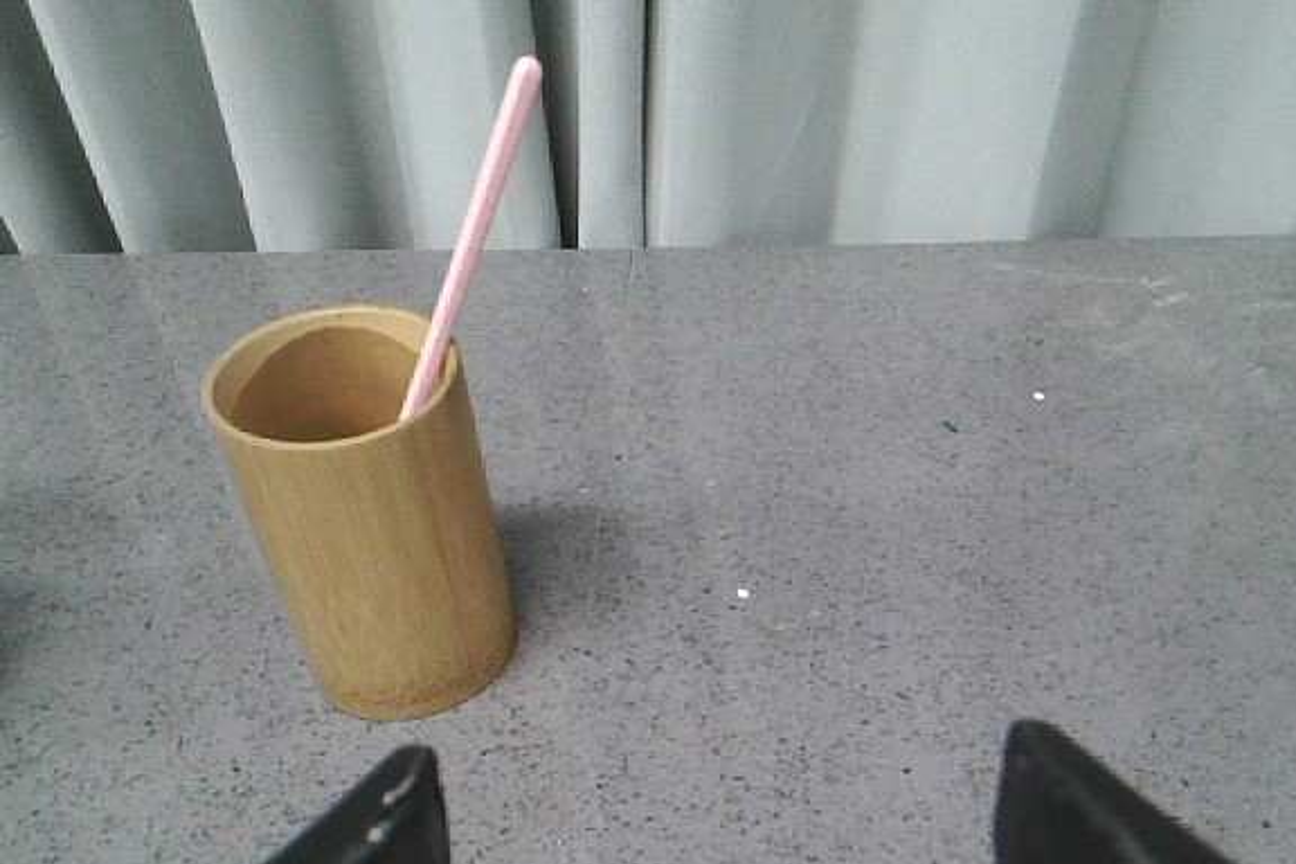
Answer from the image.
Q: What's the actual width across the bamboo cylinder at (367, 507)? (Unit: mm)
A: 74 mm.
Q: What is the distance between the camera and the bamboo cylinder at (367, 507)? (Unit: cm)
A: 33.9 cm.
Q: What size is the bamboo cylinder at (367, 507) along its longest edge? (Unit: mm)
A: 147 mm.
